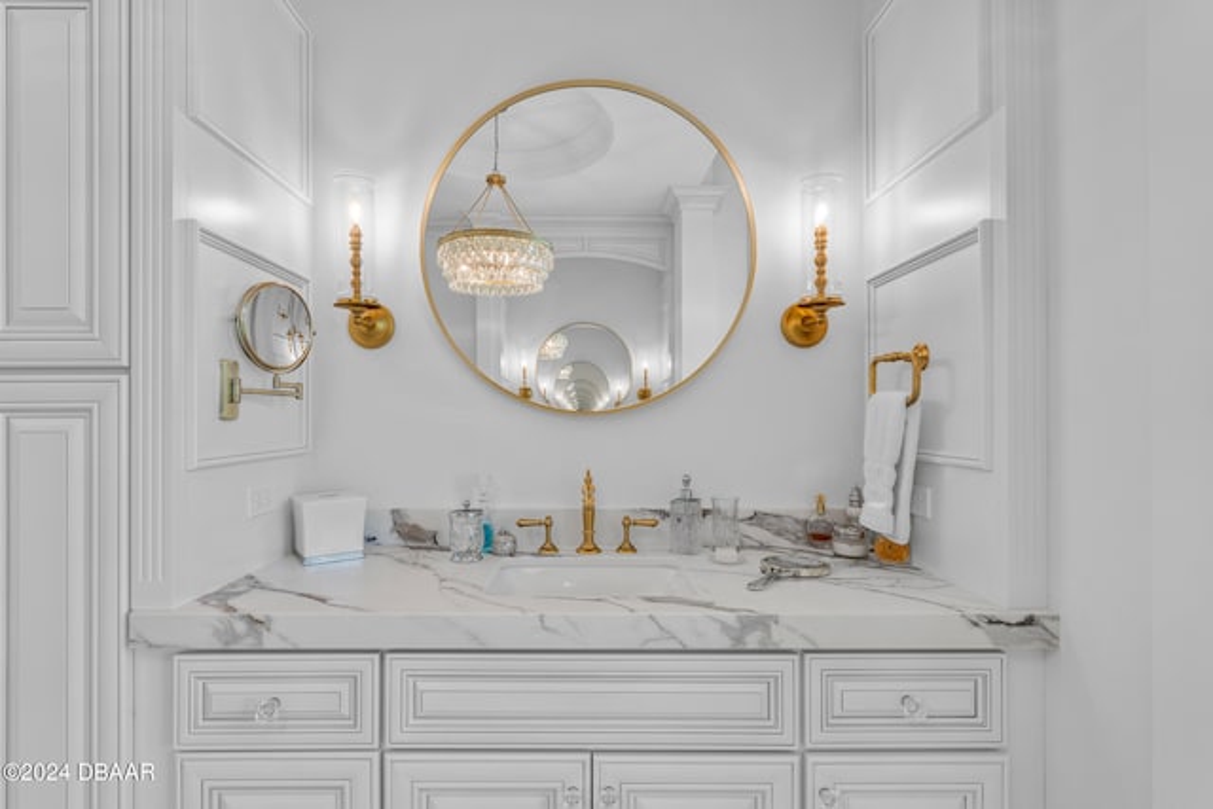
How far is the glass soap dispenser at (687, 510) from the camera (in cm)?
185.1
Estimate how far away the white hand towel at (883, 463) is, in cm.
159.2
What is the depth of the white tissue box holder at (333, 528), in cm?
171.9
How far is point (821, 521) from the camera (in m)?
1.872
